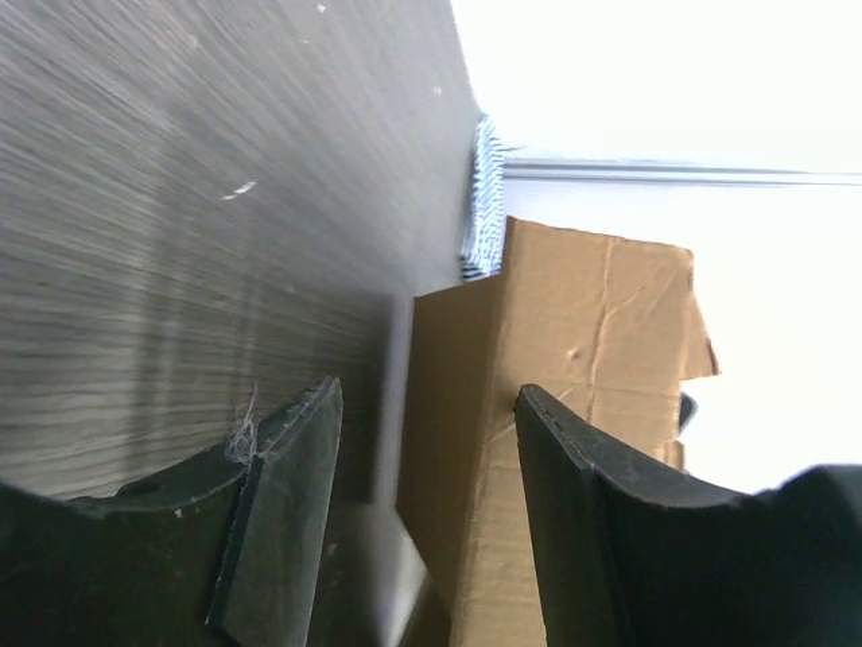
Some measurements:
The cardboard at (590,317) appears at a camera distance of 165 mm.
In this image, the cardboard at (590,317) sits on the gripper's right.
